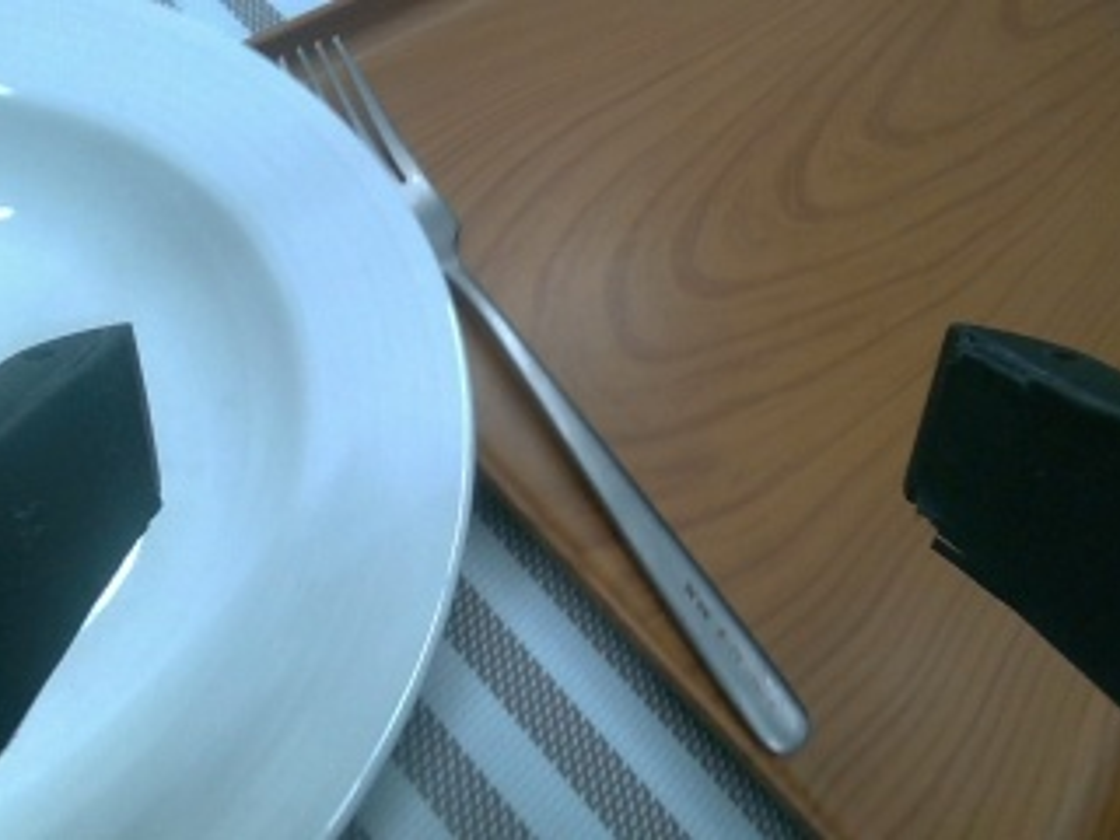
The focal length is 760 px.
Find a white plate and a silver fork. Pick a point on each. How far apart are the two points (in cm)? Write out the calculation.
White plate: pixel (36, 169), depth ≈ 16.6 cm
Silver fork: pixel (747, 677), depth ≈ 15.6 cm
Gap in the image plane ≈ 18.7 cm
Depth gap = 16.6 - 15.6 = 1.0 cm
Straight-line distance = sqrt(gap in the image plane^2 + depth gap^2) = sqrt(18.7^2 + 1.0^2) = 18.7 cm
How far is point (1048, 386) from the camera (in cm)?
6.9
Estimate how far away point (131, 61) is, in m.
0.164
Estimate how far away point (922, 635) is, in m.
0.169
